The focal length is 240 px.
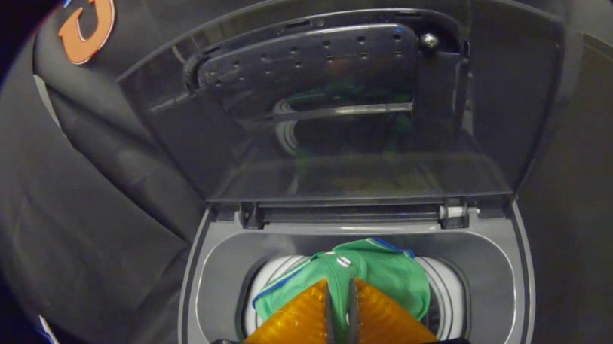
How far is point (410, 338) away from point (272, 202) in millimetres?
211

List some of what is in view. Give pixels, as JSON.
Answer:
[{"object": "green garment", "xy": [383, 269]}, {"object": "drum", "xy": [447, 296]}, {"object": "washing machine", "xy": [209, 273]}, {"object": "lid", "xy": [338, 100]}]

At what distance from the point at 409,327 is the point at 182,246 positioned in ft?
3.74

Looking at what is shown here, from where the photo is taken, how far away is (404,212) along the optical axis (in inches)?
8.91

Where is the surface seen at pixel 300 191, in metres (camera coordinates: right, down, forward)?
(-0.006, 0.022, 0.239)

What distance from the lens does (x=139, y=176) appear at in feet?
2.43

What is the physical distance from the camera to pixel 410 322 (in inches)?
3.10

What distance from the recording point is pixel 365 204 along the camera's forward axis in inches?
9.12

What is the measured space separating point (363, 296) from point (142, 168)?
90.4 centimetres

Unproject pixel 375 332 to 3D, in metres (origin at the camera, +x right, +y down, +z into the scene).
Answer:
(0.025, 0.075, 0.075)

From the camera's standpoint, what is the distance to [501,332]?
103 millimetres

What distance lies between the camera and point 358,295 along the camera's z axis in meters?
0.11

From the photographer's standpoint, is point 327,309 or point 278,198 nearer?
point 327,309

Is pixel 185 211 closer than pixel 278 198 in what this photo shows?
No

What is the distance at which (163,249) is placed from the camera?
88.2 cm

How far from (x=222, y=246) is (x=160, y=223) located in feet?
2.72

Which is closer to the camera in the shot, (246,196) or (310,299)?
(310,299)

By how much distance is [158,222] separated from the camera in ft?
2.81
